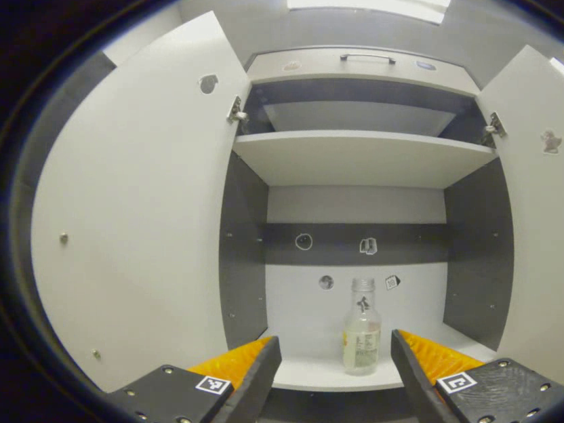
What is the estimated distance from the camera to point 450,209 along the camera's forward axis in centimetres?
46.0

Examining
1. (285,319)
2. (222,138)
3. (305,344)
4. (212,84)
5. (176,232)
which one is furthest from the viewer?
(285,319)

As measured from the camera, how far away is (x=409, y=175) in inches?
17.68

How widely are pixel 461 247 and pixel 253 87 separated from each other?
2.129 feet

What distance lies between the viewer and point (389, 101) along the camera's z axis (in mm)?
392

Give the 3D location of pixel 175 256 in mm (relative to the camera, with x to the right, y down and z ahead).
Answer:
(-120, 52, 217)

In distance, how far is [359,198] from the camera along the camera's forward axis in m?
0.558

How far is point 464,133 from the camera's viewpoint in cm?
34.7

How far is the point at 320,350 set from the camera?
39.6 centimetres

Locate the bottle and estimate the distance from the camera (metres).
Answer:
[362,329], 0.277 metres

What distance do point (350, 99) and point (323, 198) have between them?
303mm

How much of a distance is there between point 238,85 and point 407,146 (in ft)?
1.082

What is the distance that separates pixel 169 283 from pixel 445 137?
0.690 metres

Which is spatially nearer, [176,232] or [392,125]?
[176,232]

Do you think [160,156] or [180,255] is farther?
[180,255]

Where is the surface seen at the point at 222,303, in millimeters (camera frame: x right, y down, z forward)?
(-105, 164, 316)

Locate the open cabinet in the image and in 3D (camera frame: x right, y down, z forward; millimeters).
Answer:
[354,157], at (139, -124, 401)

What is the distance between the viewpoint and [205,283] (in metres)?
0.265

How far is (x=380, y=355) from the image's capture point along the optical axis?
330 millimetres
